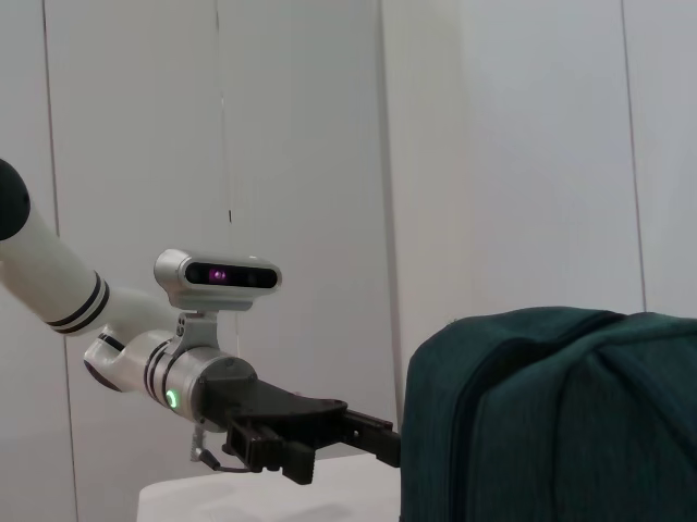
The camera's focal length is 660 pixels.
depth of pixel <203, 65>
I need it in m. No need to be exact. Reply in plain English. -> 1.38 metres, roughly.
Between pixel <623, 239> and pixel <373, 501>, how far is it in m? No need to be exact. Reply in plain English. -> approx 0.40 metres
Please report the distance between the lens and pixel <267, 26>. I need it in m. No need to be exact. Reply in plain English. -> The depth is 1.39 metres.
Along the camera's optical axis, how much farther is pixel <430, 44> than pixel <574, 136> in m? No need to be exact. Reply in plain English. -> Something like 0.35 metres.
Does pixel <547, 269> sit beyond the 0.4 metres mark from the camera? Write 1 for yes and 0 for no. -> 1
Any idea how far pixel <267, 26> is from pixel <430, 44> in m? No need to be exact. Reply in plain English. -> Roughly 0.40 metres.
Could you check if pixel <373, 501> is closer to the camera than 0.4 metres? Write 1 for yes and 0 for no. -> 0
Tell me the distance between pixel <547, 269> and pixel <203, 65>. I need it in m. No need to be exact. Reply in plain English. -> It's about 0.87 metres.
